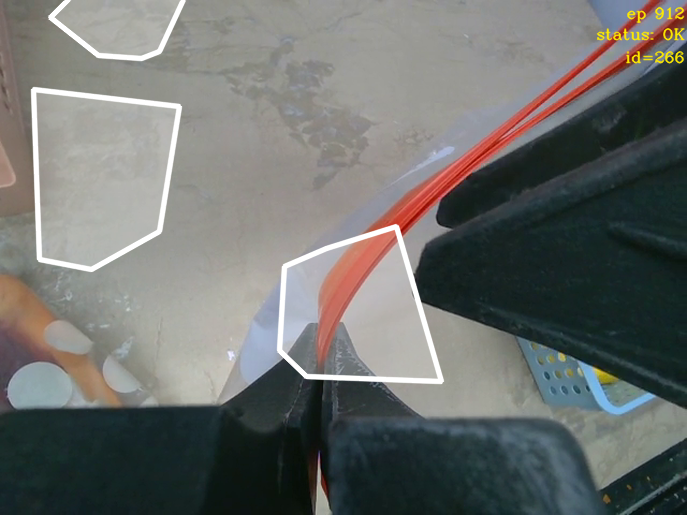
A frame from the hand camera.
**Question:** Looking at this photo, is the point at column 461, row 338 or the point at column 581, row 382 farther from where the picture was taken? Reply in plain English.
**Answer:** The farther one is the point at column 461, row 338.

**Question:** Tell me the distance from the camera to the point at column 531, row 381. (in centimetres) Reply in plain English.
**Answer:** 41.6cm.

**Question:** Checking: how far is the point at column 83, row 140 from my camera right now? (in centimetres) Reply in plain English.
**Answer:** That's 38.0cm.

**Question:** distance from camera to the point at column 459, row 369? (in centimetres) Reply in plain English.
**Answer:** 40.0cm or so.

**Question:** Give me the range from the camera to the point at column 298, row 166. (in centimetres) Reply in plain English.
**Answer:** 43.1cm from the camera.

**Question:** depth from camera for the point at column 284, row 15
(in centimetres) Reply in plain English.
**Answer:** Roughly 50.0cm from the viewpoint.

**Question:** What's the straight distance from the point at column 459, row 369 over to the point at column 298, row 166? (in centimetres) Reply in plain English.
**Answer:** Somewhere around 25.8cm.

